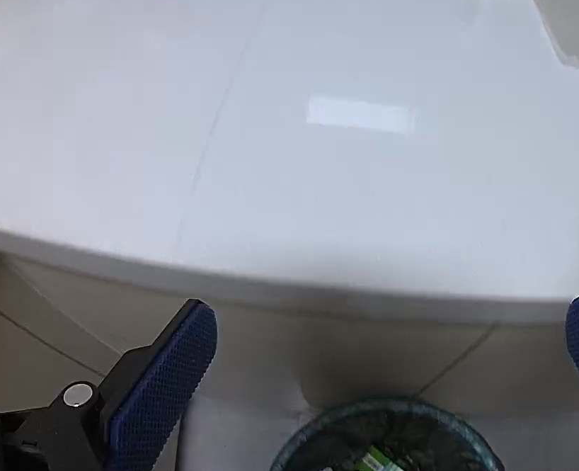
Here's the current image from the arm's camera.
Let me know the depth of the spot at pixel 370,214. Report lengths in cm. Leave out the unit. 23.3
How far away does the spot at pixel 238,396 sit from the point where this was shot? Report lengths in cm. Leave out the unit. 75.7
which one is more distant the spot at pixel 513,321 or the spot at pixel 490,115 spot at pixel 490,115
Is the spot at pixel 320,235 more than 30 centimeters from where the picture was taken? No
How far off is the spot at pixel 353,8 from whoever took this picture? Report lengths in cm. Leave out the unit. 33.5
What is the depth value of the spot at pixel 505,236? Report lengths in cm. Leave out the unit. 21.9
